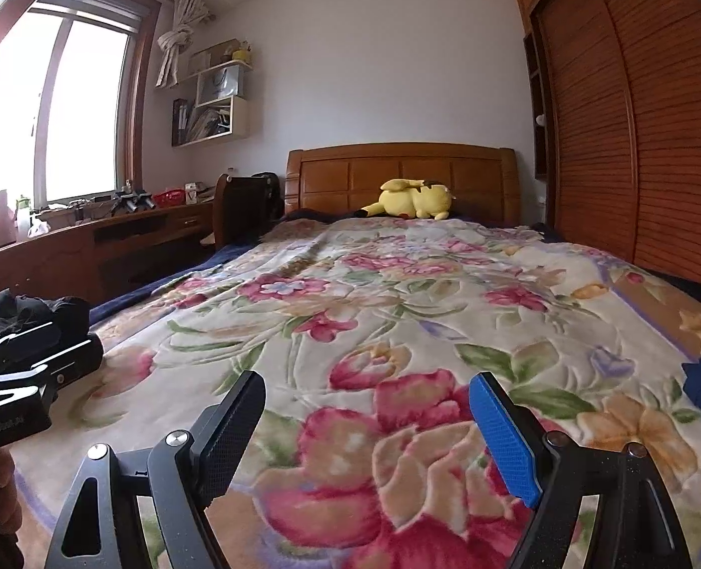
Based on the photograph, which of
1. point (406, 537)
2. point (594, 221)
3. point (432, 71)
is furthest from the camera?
point (432, 71)

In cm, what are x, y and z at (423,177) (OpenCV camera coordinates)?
(42.1, -62.8, 168.8)

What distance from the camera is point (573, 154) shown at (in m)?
1.030

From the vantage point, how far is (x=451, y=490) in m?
0.189

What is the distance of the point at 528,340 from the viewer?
1.269ft

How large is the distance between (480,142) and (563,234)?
795 mm

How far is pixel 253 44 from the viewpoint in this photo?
167.7 cm

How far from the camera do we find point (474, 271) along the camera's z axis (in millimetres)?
767

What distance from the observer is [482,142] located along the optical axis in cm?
163.4

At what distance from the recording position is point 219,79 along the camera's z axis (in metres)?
1.628

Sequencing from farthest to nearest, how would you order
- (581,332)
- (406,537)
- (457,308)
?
1. (457,308)
2. (581,332)
3. (406,537)

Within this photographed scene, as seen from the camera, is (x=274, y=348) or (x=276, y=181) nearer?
(x=274, y=348)

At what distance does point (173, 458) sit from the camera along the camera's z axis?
6.3 cm

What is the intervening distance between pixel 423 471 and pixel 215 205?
4.198ft

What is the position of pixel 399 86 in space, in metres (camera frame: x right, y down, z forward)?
(0.288, -1.248, 1.635)

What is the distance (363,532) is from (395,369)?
22.6 cm

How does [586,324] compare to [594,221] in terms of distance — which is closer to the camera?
[586,324]

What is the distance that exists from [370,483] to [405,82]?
2.038 metres

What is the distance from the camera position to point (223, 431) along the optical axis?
8.0 centimetres

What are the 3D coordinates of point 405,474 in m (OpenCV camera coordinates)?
(0.043, 0.154, 0.213)

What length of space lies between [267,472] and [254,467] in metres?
0.014

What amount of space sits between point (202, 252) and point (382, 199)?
101.6 cm

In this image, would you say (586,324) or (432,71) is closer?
(586,324)
